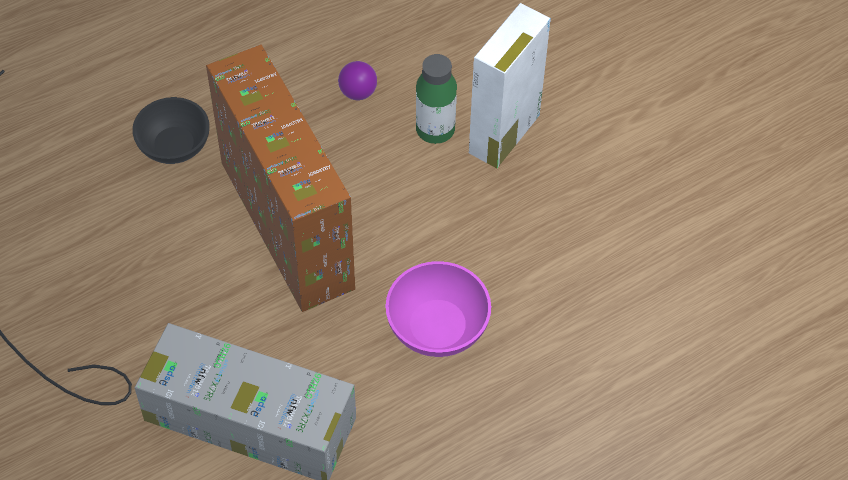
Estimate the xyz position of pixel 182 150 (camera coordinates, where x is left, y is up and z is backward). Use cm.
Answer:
(25.5, 9.4, -173.8)

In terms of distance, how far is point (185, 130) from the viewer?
1.75 metres

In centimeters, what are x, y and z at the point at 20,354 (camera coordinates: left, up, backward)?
(39.3, -11.2, -160.5)

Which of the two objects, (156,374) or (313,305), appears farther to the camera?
(313,305)

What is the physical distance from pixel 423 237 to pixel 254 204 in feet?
0.58

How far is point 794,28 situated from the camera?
1843 millimetres

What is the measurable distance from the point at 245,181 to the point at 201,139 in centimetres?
11.9

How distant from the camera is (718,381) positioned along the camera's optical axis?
1600mm

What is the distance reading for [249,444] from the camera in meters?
1.53

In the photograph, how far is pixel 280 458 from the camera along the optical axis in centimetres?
152.7

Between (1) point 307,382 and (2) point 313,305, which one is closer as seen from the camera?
(1) point 307,382

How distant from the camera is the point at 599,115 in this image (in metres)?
1.77

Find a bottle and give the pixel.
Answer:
[436, 100]

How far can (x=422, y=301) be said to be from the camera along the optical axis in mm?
1639

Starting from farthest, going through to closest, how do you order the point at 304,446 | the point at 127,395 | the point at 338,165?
the point at 338,165, the point at 127,395, the point at 304,446

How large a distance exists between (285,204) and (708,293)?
44.6 centimetres

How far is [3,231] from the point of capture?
1.69 m
